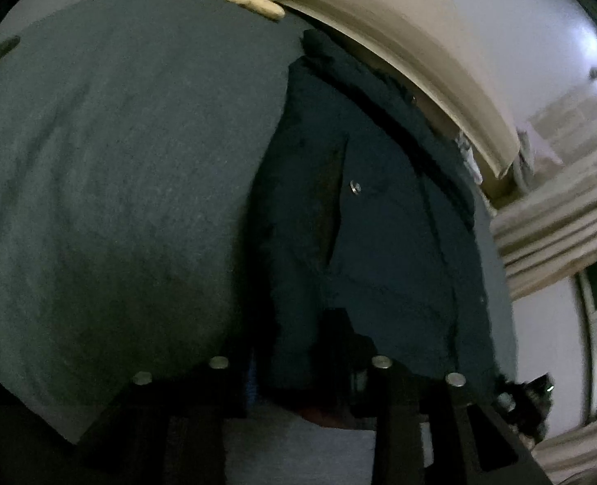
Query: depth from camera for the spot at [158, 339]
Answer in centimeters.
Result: 9.2 cm
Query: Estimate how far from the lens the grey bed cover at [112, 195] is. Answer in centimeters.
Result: 9.9 cm
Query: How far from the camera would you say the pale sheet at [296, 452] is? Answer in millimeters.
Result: 104 mm
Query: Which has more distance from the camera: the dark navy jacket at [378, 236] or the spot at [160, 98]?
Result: the dark navy jacket at [378, 236]
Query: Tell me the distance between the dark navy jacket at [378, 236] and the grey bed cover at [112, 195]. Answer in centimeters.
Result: 18.7 cm
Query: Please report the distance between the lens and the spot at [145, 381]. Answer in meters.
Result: 0.064 m
